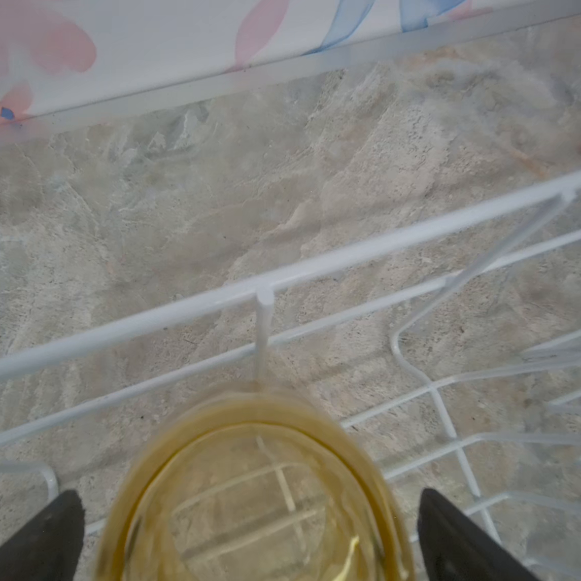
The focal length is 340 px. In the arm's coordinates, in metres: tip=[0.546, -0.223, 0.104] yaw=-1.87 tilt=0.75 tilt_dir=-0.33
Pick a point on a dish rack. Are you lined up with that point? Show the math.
Dish rack: at (570, 351)
Where the gripper would land, going straight down: (242, 467)
Offset right in the image ≈ 0.192 m
Offset up in the image ≈ 0.057 m
Image right, in the arm's axes = (cos(yaw), sin(yaw)) = (cos(-1.87), sin(-1.87)) = (-0.295, -0.956)
Image up, in the arm's axes = (-sin(yaw), cos(yaw)) = (0.956, -0.295)
Move = offset right × image right + offset up × image up = 0.192 × (-0.295, -0.956) + 0.057 × (0.956, -0.295) = (-0.002, -0.200) m
Goal = tip + move = (0.546, -0.223) + (-0.002, -0.200) = (0.544, -0.423) m
Length of the move = √((-0.002)² + (-0.200)²) = 0.200 m
Lined up (within 0.02 m)? 0.200 ≥ 0.02, so no
